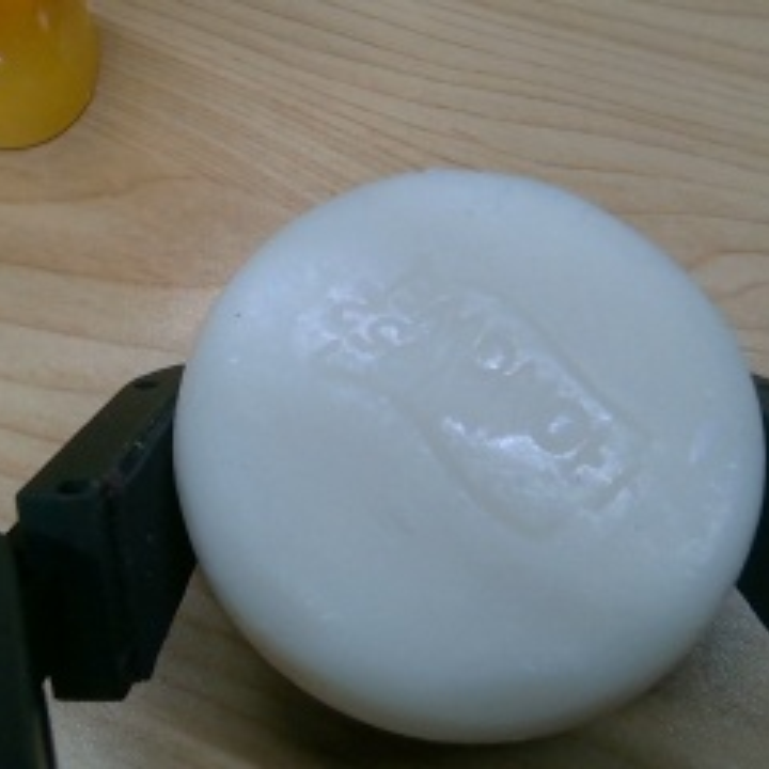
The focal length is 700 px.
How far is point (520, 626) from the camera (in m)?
0.061
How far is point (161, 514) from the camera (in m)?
0.075
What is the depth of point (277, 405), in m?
0.069
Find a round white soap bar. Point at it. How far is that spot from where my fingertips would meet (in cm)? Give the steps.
Where the fingertips would meet: at (444, 424), depth ~ 11.2 cm
Round white soap bar: at (469, 440), depth ~ 6.6 cm
Ahead = object depth - fingertip depth = 6.6 - 11.2 = -4.6 cm
Right of the fingertips ~ -0.1 cm
Down from the fingertips ~ -0.1 cm
Total distance = sqrt(ahead**2 + right**2 + down**2) = sqrt((-4.6)**2 + (-0.1)**2 + (-0.1)**2) = 4.6 cm
